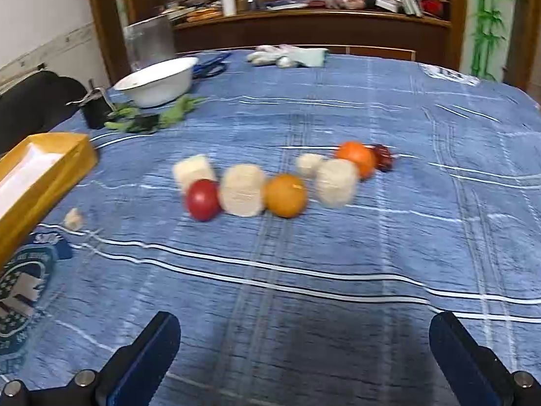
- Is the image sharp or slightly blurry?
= slightly blurry
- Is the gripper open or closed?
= open
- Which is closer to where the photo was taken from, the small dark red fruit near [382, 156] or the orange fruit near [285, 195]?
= orange fruit
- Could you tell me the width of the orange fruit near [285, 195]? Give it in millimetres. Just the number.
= 32
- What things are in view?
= small round and chunky food-like items, white bowl, green leaves, yellow box, blue cloth, gripper fingers
